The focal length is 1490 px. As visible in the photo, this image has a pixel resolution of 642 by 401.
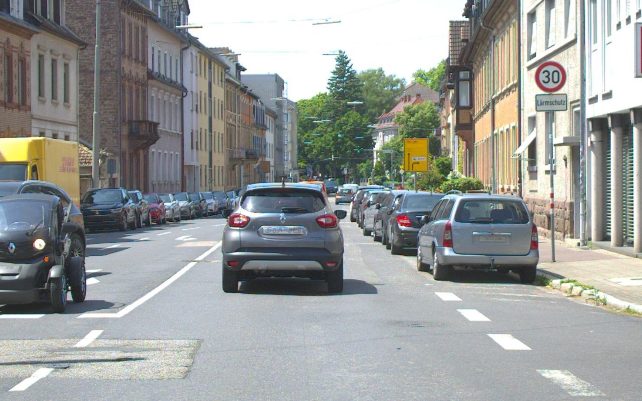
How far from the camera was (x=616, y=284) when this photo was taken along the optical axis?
22.0 m

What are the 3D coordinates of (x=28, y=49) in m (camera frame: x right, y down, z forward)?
(-11.38, -5.84, 57.87)

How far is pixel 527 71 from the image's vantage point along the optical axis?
1883 inches

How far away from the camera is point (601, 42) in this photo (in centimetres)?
3291

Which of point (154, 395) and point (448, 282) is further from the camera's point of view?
point (448, 282)

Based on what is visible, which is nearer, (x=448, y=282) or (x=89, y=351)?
(x=89, y=351)

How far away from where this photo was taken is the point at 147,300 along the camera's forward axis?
19.4 meters

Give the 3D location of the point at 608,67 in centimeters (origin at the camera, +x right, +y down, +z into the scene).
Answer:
(630, -291, 3284)

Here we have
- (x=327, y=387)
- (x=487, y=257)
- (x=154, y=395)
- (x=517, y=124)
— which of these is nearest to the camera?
(x=154, y=395)

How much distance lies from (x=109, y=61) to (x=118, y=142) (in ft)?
27.7

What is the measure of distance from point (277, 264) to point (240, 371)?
8117mm

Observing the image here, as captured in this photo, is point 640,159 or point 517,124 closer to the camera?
point 640,159

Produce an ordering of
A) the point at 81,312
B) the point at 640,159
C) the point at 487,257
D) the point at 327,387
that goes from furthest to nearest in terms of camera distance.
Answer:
the point at 640,159 → the point at 487,257 → the point at 81,312 → the point at 327,387

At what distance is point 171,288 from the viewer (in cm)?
2214

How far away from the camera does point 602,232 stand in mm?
33245

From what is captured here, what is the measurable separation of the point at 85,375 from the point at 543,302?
945 cm

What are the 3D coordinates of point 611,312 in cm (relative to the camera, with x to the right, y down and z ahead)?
(357, 137, 1836)

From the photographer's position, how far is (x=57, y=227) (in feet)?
61.5

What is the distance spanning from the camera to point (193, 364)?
1276cm

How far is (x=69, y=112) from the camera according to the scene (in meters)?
64.8

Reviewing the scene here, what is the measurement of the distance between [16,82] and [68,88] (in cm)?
918

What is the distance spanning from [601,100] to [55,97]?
1333 inches

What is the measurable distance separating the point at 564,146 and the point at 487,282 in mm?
16345
